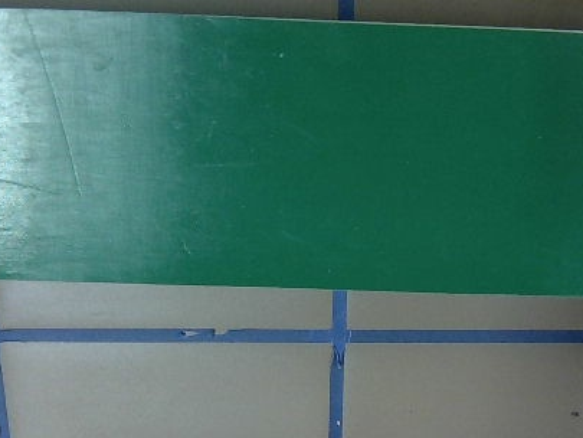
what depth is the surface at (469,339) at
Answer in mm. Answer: approx. 466 mm
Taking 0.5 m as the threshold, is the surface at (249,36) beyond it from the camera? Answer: no
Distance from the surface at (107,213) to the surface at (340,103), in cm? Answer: approx. 14.4 cm
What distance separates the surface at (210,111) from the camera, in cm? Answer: approx. 37.2 cm
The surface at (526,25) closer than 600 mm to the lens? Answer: yes
